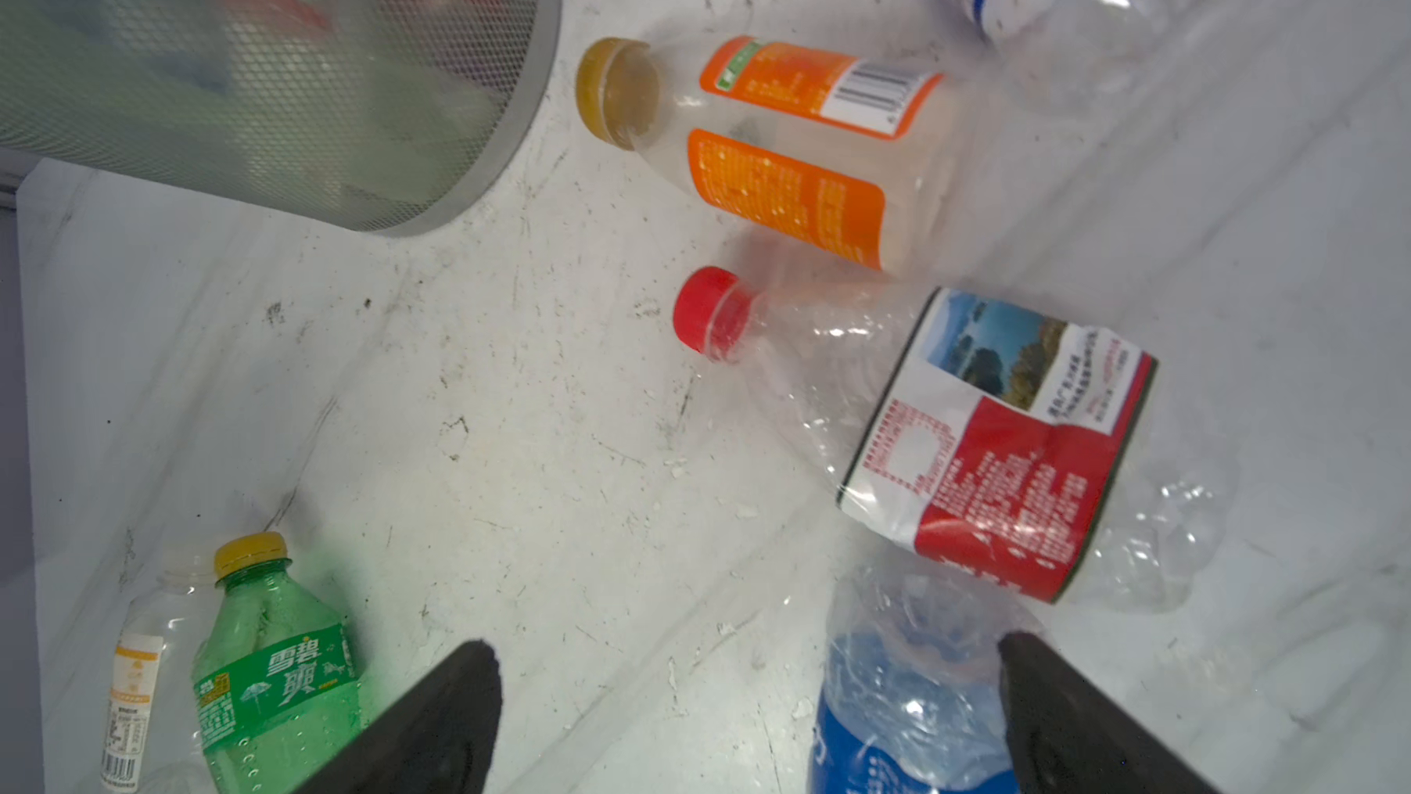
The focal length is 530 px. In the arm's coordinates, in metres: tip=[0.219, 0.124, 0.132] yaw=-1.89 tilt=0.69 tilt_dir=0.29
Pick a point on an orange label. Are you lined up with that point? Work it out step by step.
Orange label: at (791, 195)
Spot straight below the gripper: (870, 527)
Gap right in the picture ≈ -0.013 m
Gap up in the picture ≈ 0.105 m
Picture right, in the arm's axes = (cos(yaw), sin(yaw)) = (cos(-1.89), sin(-1.89)) = (-0.314, -0.949)
Picture up, in the arm's axes = (-sin(yaw), cos(yaw)) = (0.949, -0.314)
Move = gap right · picture right + gap up · picture up = -0.013 · (-0.314, -0.949) + 0.105 · (0.949, -0.314) = (0.104, -0.021) m
Goal = tip + move = (0.219, 0.124) + (0.104, -0.021) = (0.323, 0.103) m
Distance to move = √(0.104² + (-0.021)²) = 0.106 m
Lined up (within 0.02 m)? 0.106 ≥ 0.02, so no
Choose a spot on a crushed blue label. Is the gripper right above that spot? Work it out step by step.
Crushed blue label: at (909, 718)
Spot straight below the gripper: (870, 527)
Gap right in the picture ≈ 0.022 m
Gap up in the picture ≈ -0.029 m
Picture right, in the arm's axes = (cos(yaw), sin(yaw)) = (cos(-1.89), sin(-1.89)) = (-0.314, -0.949)
Picture up, in the arm's axes = (-sin(yaw), cos(yaw)) = (0.949, -0.314)
Move = gap right · picture right + gap up · picture up = 0.022 · (-0.314, -0.949) + (-0.029) · (0.949, -0.314) = (-0.034, -0.012) m
Goal = tip + move = (0.219, 0.124) + (-0.034, -0.012) = (0.185, 0.112) m
Distance to move = √((-0.034)² + (-0.012)²) = 0.036 m
Lined up (within 0.02 m)? 0.036 ≥ 0.02, so no
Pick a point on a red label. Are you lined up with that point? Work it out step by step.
Red label: at (991, 460)
Spot straight below the gripper: (870, 527)
Gap right in the picture ≈ 0.042 m
Gap up in the picture ≈ 0.029 m
Picture right, in the arm's axes = (cos(yaw), sin(yaw)) = (cos(-1.89), sin(-1.89)) = (-0.314, -0.949)
Picture up, in the arm's axes = (-sin(yaw), cos(yaw)) = (0.949, -0.314)
Move = gap right · picture right + gap up · picture up = 0.042 · (-0.314, -0.949) + 0.029 · (0.949, -0.314) = (0.014, -0.049) m
Goal = tip + move = (0.219, 0.124) + (0.014, -0.049) = (0.233, 0.075) m
Distance to move = √(0.014² + (-0.049)²) = 0.051 m
Lined up (within 0.02 m)? 0.051 ≥ 0.02, so no
